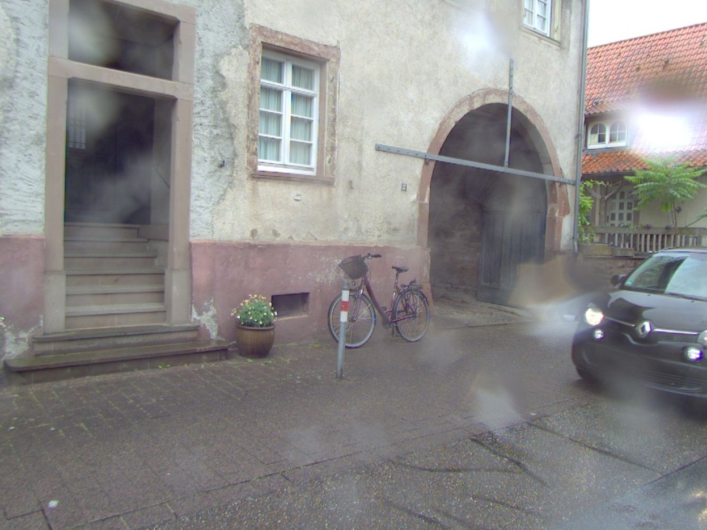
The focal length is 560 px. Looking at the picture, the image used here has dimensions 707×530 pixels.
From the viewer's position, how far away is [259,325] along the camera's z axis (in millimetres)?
6160

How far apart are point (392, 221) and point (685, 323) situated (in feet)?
12.6

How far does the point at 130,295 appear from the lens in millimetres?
6179

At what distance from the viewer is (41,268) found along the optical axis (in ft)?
16.7

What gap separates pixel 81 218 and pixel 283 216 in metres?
2.55

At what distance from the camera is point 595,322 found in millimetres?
6002

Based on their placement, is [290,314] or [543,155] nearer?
[290,314]

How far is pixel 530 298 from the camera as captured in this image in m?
11.5

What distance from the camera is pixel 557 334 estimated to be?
29.6 feet

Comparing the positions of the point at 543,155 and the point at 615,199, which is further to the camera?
the point at 615,199

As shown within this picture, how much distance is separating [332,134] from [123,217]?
3.02 meters

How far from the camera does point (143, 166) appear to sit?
749 cm

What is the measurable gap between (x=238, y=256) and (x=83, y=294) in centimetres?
172

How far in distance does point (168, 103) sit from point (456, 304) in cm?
734

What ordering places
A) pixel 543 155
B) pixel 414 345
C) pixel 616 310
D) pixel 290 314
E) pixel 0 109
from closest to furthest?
pixel 0 109, pixel 616 310, pixel 290 314, pixel 414 345, pixel 543 155

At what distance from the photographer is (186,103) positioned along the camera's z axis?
5929mm

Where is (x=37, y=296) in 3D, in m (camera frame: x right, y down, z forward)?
(-2.99, 0.29, 5.09)

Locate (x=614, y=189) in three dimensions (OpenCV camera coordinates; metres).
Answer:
(9.41, -2.64, 20.86)

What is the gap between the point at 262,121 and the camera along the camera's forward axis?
6733 millimetres

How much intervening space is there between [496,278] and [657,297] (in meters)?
6.22

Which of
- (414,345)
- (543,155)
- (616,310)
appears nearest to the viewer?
(616,310)

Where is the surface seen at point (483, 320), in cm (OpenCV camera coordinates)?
(226, 94, 1003)

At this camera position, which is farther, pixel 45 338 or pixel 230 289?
pixel 230 289
